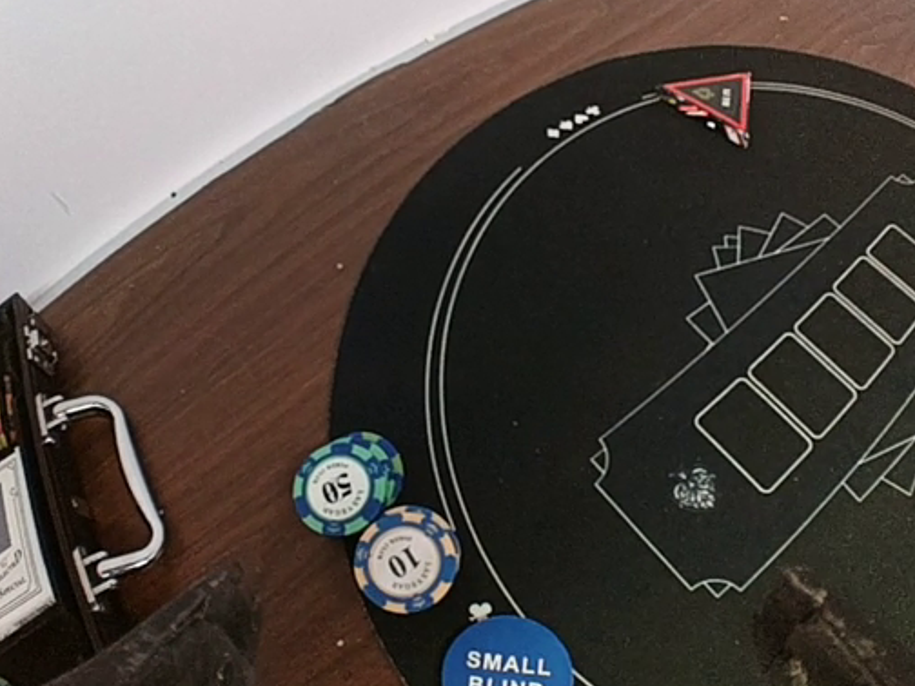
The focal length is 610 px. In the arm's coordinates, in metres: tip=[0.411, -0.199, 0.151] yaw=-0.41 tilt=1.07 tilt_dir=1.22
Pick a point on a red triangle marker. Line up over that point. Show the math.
Red triangle marker: pixel (725, 95)
Going straight down, the gripper lands at: (544, 654)
Offset right in the picture ≈ 0.126 m
Offset up in the picture ≈ 0.299 m
Picture right, in the arm's axes = (cos(yaw), sin(yaw)) = (cos(-0.41), sin(-0.41)) = (0.917, -0.399)
Picture up, in the arm's axes = (-sin(yaw), cos(yaw)) = (0.399, 0.917)
Move = offset right * picture right + offset up * picture up = 0.126 * (0.917, -0.399) + 0.299 * (0.399, 0.917) = (0.235, 0.224) m
Goal = tip + move = (0.411, -0.199) + (0.235, 0.224) = (0.646, 0.025) m
Length of the move = sqrt(0.235^2 + 0.224^2) = 0.325 m
Lined up before the move (within 0.02 m)? 0.325 >= 0.02, so no
